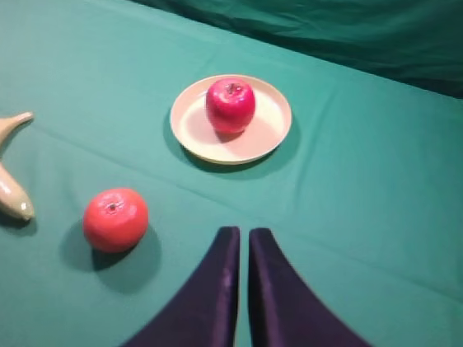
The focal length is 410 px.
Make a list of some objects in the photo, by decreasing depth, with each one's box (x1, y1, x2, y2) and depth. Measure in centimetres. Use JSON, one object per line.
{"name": "pink plate", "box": [171, 74, 292, 165], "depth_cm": 63.8}
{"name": "red apple", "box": [205, 77, 255, 134], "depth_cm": 57.6}
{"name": "red apple", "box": [82, 188, 148, 253], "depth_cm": 46.7}

